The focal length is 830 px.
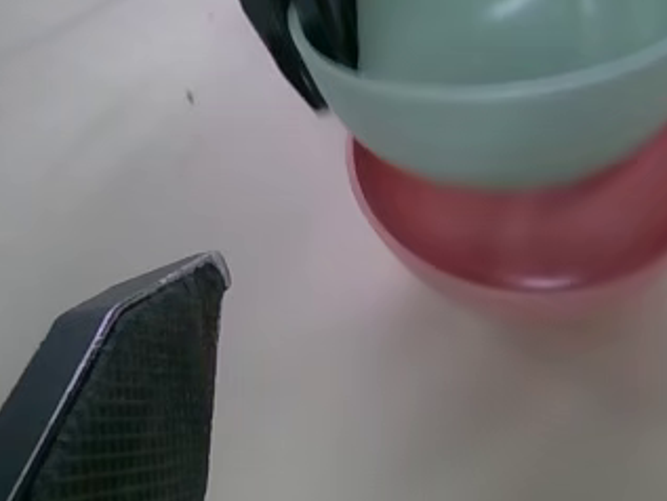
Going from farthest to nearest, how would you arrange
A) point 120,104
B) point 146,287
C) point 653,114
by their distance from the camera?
point 120,104
point 653,114
point 146,287

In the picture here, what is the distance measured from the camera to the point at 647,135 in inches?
9.05

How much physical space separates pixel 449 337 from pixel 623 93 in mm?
109

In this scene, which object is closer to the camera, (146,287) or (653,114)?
(146,287)

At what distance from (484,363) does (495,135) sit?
0.301ft

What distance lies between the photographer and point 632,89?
0.680ft

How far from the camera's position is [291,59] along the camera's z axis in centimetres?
26.8

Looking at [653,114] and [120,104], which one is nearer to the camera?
[653,114]

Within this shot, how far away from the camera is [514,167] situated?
0.225 metres

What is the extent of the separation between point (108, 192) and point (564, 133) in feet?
0.707

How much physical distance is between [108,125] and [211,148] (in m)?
0.059

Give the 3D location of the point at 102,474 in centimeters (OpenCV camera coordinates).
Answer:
(-1.9, 1.8, 7.2)

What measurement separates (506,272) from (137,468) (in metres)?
0.220

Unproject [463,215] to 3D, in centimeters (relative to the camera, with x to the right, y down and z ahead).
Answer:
(4.7, -1.2, 29.4)

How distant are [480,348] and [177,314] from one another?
201 mm

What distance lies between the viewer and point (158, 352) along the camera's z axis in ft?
0.280

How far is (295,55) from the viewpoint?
265 millimetres

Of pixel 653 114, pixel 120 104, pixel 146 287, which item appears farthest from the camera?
pixel 120 104

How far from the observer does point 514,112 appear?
0.677 feet

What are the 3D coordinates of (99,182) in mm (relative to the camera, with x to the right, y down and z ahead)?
(-99, -30, 367)

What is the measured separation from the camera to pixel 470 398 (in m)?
0.271

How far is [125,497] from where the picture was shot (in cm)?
7.5
